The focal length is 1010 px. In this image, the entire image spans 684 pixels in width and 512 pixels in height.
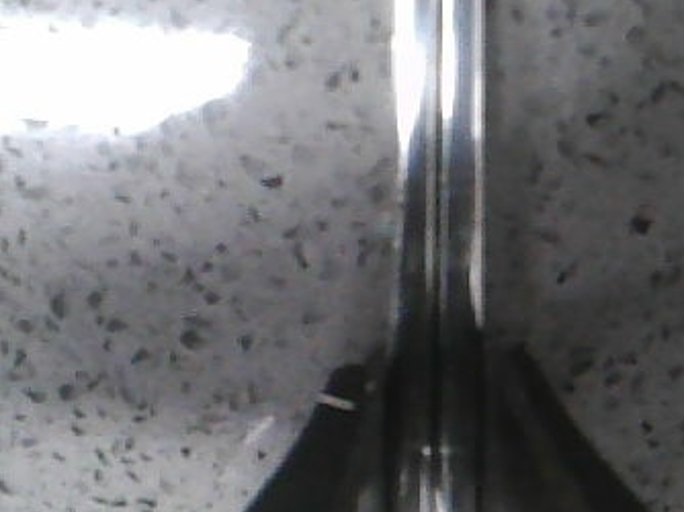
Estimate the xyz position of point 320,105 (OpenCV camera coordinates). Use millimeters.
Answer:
(-2, -17, 113)

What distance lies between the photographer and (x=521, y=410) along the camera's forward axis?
9.9 centimetres

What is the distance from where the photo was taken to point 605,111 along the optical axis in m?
0.113

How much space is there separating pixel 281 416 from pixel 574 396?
0.120 feet

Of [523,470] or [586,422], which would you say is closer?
[523,470]

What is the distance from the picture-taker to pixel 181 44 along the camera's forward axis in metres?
0.110

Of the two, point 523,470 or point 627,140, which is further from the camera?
point 627,140

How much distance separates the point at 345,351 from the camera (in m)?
0.125

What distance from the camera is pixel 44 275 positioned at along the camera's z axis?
121mm

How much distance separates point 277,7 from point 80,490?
0.216 feet

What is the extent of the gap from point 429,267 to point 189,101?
3.4 centimetres

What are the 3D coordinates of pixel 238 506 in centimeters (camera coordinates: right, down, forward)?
(-1.3, 3.2, 13.3)

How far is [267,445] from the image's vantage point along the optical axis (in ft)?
0.426

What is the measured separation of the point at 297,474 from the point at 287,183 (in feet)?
0.123

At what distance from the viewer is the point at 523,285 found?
12.1 centimetres

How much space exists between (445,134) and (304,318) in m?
0.028

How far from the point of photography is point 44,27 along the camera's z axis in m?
0.110

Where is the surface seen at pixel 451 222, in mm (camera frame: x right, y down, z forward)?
(13, -4, 118)

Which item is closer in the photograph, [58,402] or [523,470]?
[523,470]

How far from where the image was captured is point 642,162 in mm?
115

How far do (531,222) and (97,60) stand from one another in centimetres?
5.2
